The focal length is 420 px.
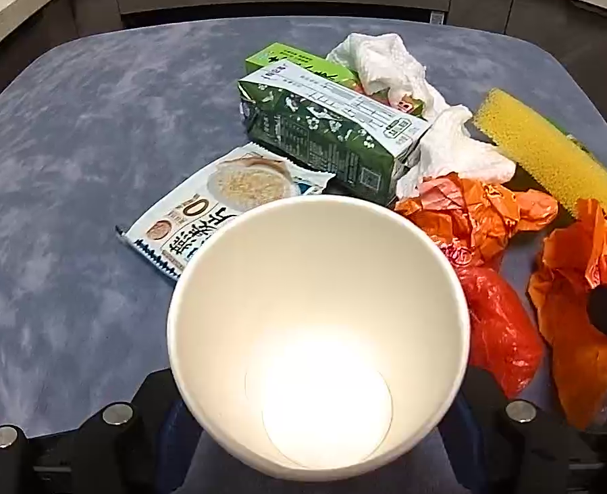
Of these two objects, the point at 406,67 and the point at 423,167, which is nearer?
the point at 423,167

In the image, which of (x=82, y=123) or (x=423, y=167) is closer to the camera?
(x=423, y=167)

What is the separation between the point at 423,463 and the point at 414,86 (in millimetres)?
239

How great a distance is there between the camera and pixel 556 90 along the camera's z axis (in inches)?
13.66

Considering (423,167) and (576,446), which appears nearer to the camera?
(576,446)

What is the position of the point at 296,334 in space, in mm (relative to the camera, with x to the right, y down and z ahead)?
(-2, 25, 118)

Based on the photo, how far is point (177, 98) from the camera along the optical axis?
33.4cm

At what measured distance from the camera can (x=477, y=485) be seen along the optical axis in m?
0.066

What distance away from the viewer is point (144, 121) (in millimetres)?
314

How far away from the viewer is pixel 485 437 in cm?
7.1

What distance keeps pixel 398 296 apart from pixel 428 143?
0.145 metres

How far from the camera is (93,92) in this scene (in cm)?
35.4

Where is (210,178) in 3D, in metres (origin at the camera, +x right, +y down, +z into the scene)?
(-0.059, -0.043, 0.257)

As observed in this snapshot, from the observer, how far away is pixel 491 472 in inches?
2.47

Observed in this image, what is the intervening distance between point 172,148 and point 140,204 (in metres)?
0.057

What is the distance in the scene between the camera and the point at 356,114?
229 millimetres

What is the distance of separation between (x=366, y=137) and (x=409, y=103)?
0.066 metres

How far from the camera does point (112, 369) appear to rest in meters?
0.188

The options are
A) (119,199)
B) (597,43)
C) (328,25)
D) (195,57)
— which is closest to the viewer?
(119,199)

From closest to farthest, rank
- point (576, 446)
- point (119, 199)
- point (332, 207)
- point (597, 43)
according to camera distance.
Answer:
point (576, 446) < point (332, 207) < point (119, 199) < point (597, 43)

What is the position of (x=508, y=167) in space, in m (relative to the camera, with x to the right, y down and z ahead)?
(0.117, -0.044, 0.214)

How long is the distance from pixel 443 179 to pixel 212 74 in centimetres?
26.9

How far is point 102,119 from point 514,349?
35.0 cm
